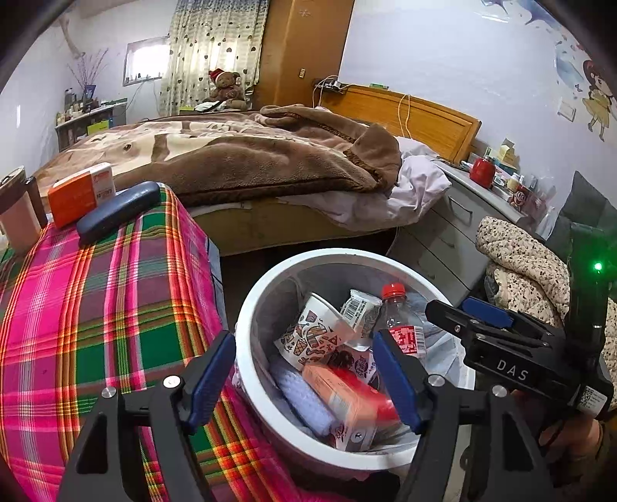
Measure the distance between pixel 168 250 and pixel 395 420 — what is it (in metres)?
0.293

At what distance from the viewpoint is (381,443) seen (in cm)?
19.5

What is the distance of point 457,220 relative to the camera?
2.076 feet

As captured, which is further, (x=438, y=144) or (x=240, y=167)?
(x=438, y=144)

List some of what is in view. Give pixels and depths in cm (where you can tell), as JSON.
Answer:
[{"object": "dark blue case", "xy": [116, 212], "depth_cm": 24.4}, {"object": "printed paper cup", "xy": [312, 332], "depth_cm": 24.8}, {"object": "plaid-covered table", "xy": [96, 308]}, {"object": "brown blanket", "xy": [238, 161], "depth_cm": 55.0}, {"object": "orange box", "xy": [80, 192]}, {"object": "brown cup", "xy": [17, 216]}]

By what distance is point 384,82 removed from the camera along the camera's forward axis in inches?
46.00

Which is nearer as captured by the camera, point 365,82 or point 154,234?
point 154,234

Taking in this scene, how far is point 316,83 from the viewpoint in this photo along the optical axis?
1.546 metres

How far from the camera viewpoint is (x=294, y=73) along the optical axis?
144.0cm

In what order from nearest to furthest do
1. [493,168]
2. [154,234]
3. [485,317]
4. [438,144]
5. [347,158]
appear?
[485,317] < [154,234] < [493,168] < [347,158] < [438,144]

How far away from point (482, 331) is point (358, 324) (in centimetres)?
16.0

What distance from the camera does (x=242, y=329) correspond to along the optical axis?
0.605 feet

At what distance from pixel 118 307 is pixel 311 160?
57.5 cm

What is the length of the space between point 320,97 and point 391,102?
2.596ft

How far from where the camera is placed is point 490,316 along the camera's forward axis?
0.563ft

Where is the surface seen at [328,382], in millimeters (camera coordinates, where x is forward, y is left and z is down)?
(218, -23, 111)

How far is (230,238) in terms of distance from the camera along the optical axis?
24.29 inches

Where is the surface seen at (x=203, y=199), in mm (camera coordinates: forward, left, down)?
(529, 253, -176)
